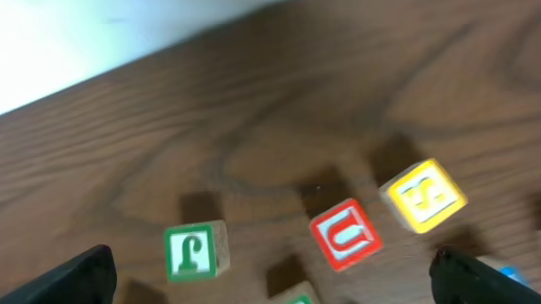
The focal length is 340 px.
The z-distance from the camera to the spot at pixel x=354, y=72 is 23.0 centimetres.
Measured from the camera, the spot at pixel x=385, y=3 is 23.3 centimetres away.
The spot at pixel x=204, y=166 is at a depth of 23.6 centimetres.
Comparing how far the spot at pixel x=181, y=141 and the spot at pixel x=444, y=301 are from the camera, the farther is the spot at pixel x=181, y=141.
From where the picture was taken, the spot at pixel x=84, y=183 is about 24.7 centimetres away.
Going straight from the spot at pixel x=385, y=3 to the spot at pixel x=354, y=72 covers 5.5 centimetres.
